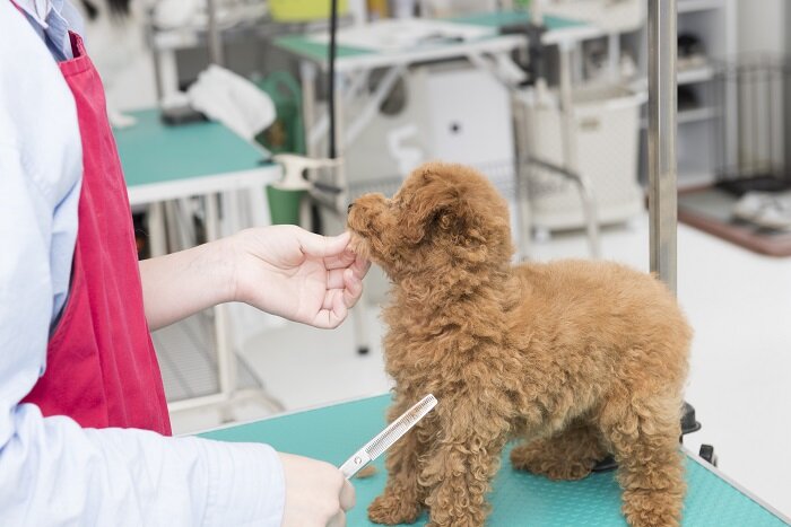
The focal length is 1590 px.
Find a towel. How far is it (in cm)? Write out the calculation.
Pixel: (232, 102)
Endpoints: (196, 81), (271, 123)
Size in pixels = √((271 − 196)² + (123 − 81)²) = 86 px
Physical size ≈ 18.0 cm
Distance = focal length × physical size / size in pixels = 1590 × 18.0 / 86 = 332.8 cm
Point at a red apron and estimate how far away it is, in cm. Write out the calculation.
Pixel: (101, 290)
Endpoints: (74, 33), (107, 426)
Size in pixels = √((107 − 74)² + (426 − 33)²) = 394 px
Physical size ≈ 42.1 cm
Distance = focal length × physical size / size in pixels = 1590 × 42.1 / 394 = 169.9 cm
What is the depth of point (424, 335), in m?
1.876
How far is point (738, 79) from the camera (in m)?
4.669
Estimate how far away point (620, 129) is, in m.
4.311
